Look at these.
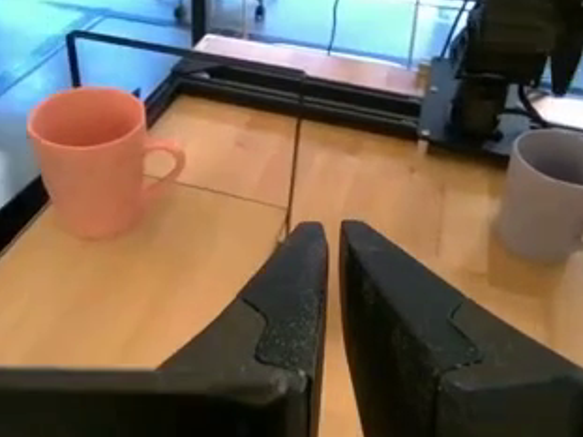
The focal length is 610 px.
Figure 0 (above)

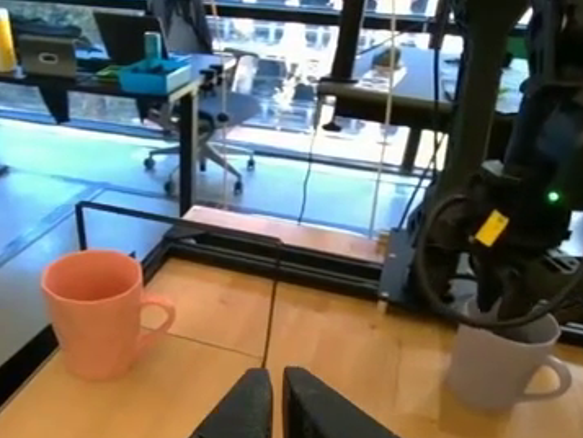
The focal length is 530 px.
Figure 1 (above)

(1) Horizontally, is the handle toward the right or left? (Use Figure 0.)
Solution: Left.
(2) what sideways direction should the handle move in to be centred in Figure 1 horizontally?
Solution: Left.
